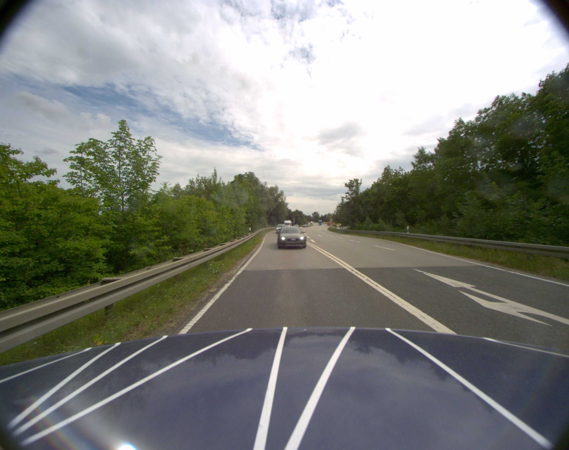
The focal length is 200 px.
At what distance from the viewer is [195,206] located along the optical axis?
37.0 feet

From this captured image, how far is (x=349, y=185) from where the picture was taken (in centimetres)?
4003

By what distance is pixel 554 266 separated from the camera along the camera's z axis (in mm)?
5971

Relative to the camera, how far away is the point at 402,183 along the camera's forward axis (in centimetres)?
3249

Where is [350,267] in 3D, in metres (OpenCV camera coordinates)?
(2.46, 1.51, 7.52)

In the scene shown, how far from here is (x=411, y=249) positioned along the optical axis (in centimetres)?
1232

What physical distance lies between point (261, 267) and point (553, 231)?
11687 mm

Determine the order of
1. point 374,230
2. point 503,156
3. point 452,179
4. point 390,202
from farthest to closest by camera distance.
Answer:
point 390,202
point 374,230
point 452,179
point 503,156

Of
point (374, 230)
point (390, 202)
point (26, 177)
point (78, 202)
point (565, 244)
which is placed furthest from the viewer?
point (390, 202)

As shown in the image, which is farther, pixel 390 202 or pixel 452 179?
pixel 390 202

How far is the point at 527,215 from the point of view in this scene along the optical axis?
8.64 metres

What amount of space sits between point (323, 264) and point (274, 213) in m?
61.9

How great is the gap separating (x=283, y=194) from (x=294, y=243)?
53.5 metres

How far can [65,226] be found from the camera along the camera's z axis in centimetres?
401

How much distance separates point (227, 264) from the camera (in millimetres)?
8258

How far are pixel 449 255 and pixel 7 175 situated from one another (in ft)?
47.6

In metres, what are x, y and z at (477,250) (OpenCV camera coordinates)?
(8.97, 1.07, 9.35)

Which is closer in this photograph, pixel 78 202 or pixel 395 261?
pixel 78 202

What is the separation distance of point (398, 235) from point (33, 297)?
2140 centimetres

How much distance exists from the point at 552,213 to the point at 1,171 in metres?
17.0

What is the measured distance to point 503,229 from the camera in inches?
370

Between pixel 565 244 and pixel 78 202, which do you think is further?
pixel 565 244

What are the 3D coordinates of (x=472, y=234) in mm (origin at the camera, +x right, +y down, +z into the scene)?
(10658, 397, 11404)
